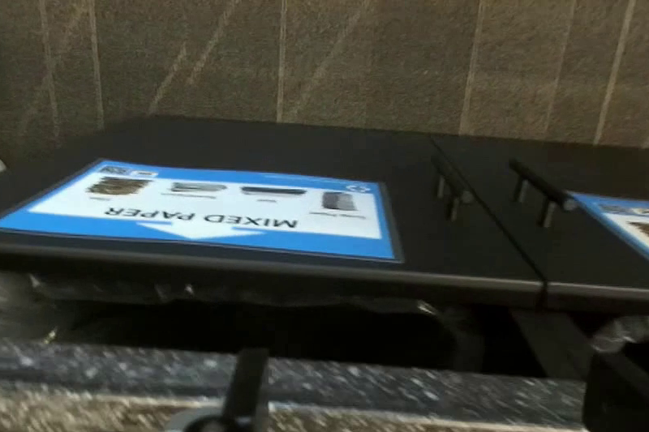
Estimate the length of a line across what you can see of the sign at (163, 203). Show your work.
Real span ≈ 28.6 cm
Endpoints: (41, 194), (389, 221)
Span in the image = √((389 − 41)² + (221 − 194)²) = 349 px
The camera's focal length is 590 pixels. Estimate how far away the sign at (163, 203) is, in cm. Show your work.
Depth = focal length × real span ÷ span in the image = 590 × 28.6 ÷ 349 = 48.3 cm
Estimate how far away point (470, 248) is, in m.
0.439
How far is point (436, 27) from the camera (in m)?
0.948
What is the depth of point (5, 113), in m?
1.030
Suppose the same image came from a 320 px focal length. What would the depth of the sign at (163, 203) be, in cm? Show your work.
Depth = focal length × real span ÷ span in the image = 320 × 28.6 ÷ 349 = 26.2 cm
